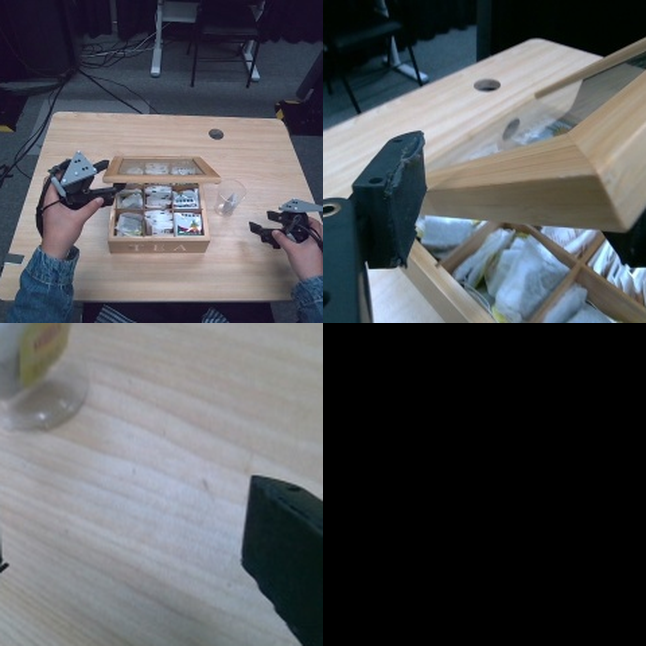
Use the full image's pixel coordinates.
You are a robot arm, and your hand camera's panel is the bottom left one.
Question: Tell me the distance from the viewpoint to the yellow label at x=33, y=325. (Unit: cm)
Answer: Roughly 12.5 cm.

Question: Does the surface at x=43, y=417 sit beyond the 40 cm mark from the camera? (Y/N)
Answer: N.

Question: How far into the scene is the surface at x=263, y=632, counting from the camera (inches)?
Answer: Roughly 5.2 in.

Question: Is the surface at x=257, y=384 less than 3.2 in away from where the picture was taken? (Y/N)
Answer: N.

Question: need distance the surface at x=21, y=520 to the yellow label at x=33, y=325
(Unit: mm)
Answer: Roughly 69 mm.

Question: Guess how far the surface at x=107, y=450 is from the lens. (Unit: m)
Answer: Roughly 0.159 m.

